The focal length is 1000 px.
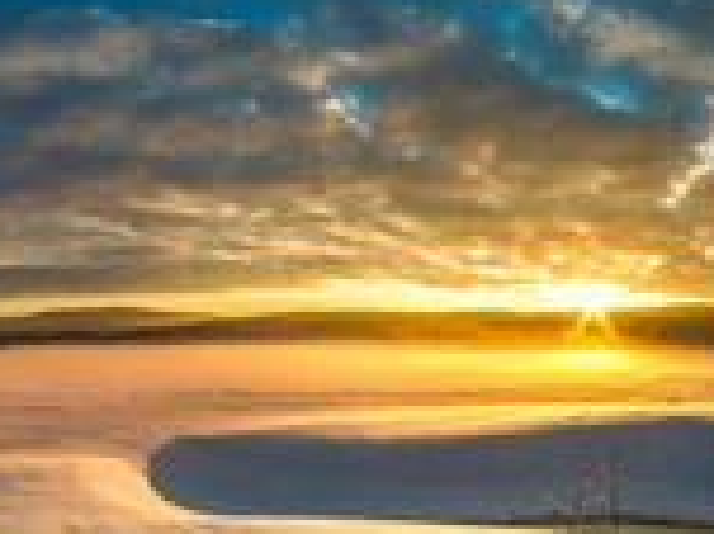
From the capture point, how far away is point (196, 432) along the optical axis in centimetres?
2365

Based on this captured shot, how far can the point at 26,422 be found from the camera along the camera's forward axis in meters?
27.8

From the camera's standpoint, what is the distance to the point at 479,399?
111 ft

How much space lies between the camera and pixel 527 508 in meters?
16.9

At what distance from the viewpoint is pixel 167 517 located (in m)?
12.7

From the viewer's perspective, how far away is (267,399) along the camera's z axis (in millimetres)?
33890

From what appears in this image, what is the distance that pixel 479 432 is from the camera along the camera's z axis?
20.8 metres

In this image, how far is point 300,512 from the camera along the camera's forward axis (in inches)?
669
